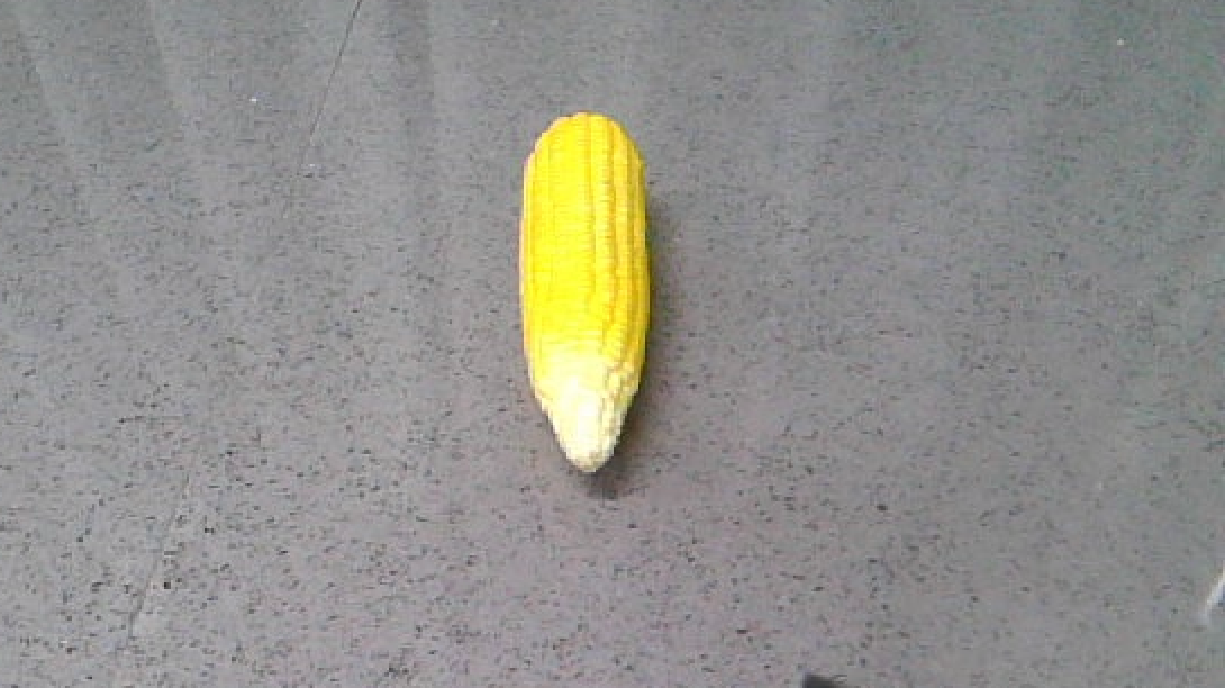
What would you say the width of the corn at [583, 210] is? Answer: 1.8 in.
